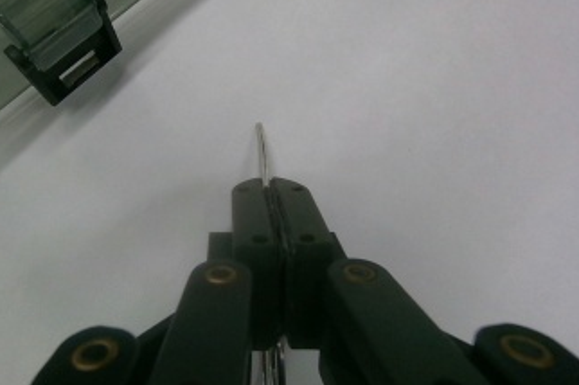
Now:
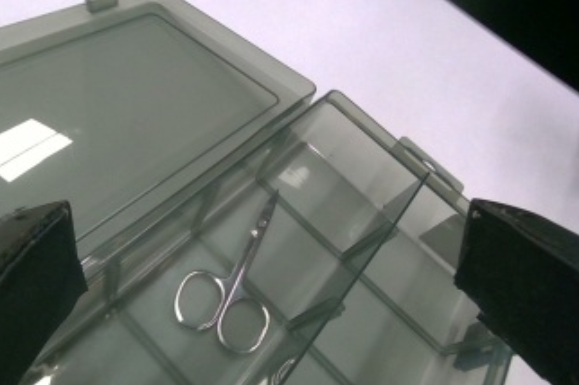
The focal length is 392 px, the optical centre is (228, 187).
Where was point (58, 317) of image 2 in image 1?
on the gripper
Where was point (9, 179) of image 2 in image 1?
out of view
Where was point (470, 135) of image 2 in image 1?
out of view
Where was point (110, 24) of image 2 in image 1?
out of view
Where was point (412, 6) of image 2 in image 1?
out of view
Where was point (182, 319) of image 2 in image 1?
out of view
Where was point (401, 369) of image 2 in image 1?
out of view
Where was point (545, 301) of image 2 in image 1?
on the gripper
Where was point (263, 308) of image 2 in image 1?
out of view
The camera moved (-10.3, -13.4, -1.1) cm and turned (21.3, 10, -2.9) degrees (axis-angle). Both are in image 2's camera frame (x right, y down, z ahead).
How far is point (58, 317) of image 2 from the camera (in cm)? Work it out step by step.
Match in image 1: it moves with the camera, so can't triangulate
Depth ≈ 7.8 cm
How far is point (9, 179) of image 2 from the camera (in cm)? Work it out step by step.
Match in image 1: out of view, so can't triangulate
Depth ≈ 17.0 cm
